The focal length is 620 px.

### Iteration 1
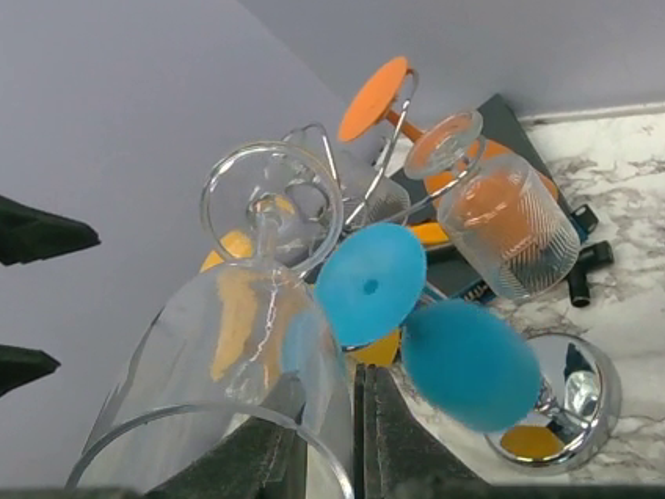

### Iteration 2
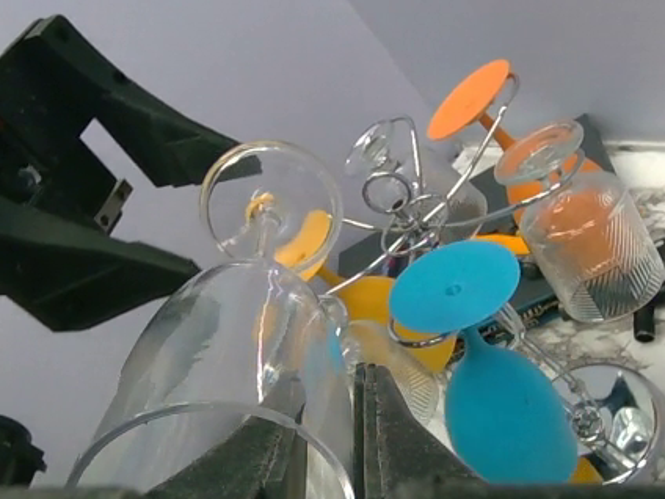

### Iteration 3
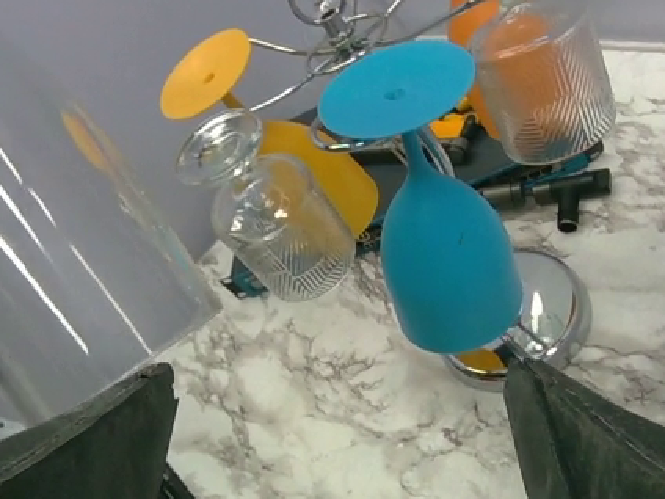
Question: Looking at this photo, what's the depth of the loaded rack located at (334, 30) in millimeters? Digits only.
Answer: 373

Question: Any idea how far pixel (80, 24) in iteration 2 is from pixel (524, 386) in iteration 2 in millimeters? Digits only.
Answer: 739

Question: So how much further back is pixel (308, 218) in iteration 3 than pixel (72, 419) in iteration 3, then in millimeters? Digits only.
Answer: 268

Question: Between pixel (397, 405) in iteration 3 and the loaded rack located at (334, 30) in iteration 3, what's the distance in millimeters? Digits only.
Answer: 359

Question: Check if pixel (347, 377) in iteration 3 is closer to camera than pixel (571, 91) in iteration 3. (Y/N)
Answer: N

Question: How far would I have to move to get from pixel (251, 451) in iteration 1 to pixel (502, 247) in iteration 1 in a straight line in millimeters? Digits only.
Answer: 316

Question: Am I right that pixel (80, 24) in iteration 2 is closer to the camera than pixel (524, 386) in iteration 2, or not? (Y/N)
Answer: N

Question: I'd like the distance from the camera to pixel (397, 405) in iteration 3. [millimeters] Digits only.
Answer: 588

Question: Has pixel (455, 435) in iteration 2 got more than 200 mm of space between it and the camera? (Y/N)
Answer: Y

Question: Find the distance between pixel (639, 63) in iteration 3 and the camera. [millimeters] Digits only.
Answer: 701

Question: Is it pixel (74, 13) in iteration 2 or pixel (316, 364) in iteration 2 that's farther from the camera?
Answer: pixel (74, 13) in iteration 2

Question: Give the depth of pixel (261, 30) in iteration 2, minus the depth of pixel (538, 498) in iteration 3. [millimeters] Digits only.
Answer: 821

